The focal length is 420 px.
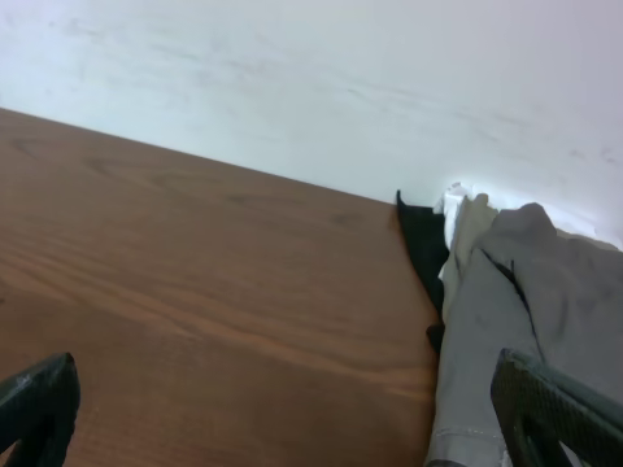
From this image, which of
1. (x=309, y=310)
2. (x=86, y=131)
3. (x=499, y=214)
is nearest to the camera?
(x=309, y=310)

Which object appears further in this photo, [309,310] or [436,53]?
[436,53]

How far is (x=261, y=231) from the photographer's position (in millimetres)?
480

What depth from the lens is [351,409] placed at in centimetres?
29.9

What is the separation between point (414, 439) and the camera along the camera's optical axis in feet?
0.953

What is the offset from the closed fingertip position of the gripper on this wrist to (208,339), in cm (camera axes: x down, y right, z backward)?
(4.8, -7.3, -22.9)

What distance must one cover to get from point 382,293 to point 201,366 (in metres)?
0.199

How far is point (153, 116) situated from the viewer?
601mm

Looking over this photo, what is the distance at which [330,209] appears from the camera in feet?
1.848

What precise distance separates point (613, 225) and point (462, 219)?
233mm

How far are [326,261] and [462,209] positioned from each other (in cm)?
20.6

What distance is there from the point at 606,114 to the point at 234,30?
47.2 cm

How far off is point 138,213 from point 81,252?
0.297ft

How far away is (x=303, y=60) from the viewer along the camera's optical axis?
541mm

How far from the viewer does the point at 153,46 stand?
55.5cm

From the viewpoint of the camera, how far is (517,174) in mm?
578

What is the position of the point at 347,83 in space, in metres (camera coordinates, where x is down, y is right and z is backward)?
(-0.194, 0.046, -0.549)

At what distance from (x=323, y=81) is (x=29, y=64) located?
437 mm

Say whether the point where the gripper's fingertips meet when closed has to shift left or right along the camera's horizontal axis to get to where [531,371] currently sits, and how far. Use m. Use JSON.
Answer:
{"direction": "right", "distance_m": 0.050}

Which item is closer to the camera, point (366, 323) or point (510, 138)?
point (366, 323)

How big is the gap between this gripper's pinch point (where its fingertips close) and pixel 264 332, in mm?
256

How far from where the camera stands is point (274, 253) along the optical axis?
1.464ft

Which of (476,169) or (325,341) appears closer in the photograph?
(325,341)

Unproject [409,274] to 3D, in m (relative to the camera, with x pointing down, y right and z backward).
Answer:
(0.045, 0.106, -0.469)

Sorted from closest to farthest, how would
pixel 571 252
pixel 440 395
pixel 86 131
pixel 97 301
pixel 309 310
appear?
1. pixel 440 395
2. pixel 97 301
3. pixel 309 310
4. pixel 571 252
5. pixel 86 131

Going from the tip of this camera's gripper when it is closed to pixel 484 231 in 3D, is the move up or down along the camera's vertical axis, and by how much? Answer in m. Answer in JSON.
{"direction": "up", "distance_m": 0.037}

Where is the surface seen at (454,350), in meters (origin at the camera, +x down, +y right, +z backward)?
(0.086, 0.104, -0.314)
